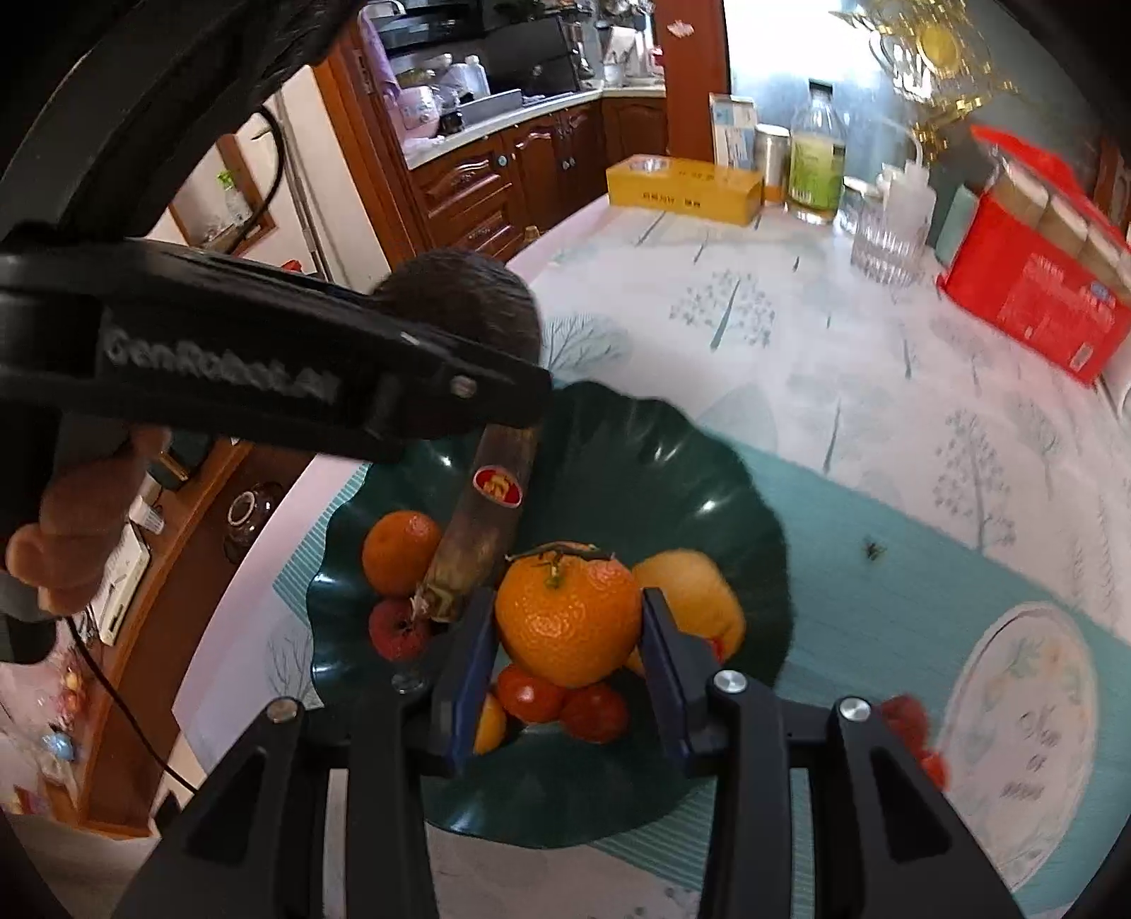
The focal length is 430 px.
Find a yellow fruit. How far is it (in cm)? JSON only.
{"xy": [705, 607], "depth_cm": 14.8}
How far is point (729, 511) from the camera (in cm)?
20.1
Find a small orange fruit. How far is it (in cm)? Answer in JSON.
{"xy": [398, 550], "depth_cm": 19.3}
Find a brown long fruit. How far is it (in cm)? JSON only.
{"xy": [473, 547], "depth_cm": 17.9}
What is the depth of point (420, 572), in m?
0.19
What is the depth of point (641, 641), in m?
0.11
